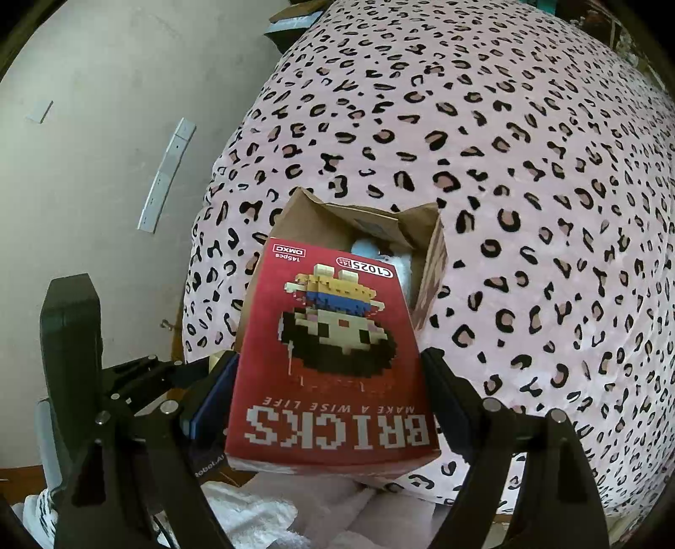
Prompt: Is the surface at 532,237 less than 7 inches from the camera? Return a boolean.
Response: False

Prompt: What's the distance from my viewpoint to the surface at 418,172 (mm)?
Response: Somewhere near 360 millimetres.

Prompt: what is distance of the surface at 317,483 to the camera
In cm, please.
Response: Estimated at 33.7 centimetres.

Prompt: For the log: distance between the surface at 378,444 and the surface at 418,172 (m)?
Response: roughly 0.380 metres

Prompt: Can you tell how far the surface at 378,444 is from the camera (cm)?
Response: Close to 7.7 centimetres.

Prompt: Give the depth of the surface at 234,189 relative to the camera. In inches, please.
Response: Its depth is about 18.8 inches.

